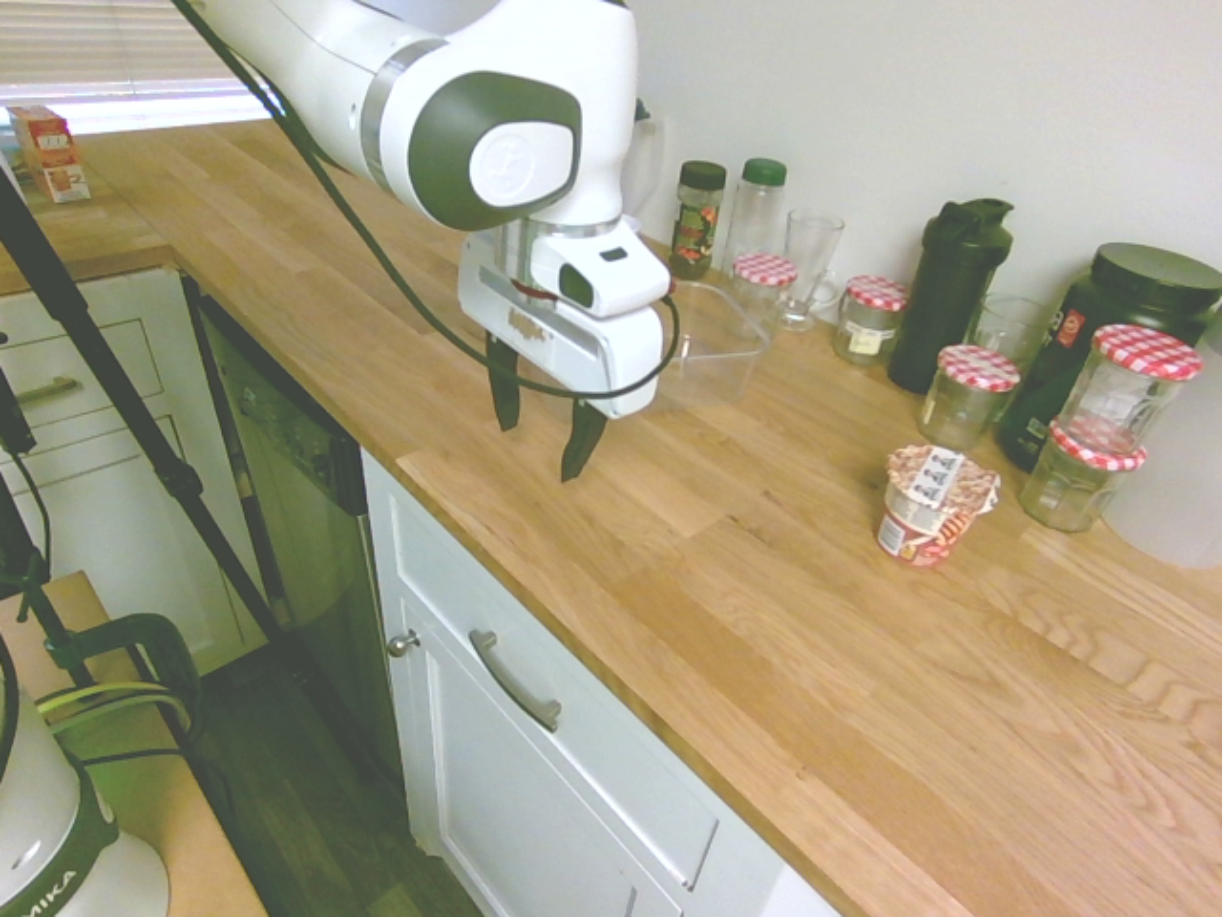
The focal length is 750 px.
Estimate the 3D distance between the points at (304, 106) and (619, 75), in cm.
18.5
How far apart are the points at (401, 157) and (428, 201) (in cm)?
2.5
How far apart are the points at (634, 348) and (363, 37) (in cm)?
24.0
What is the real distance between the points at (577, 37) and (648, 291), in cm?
15.3
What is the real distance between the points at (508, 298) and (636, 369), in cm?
12.9
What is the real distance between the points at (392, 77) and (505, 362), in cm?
25.8
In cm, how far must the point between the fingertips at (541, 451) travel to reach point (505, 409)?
4.8
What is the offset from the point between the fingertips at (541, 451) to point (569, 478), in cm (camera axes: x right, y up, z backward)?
2.7, -2.2, 3.4
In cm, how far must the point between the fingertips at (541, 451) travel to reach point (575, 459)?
6.0
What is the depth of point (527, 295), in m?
0.53
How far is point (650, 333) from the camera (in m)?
0.51
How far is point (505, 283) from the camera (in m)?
0.57
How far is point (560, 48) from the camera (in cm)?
41.3
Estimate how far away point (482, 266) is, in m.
0.59
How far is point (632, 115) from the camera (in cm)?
47.2
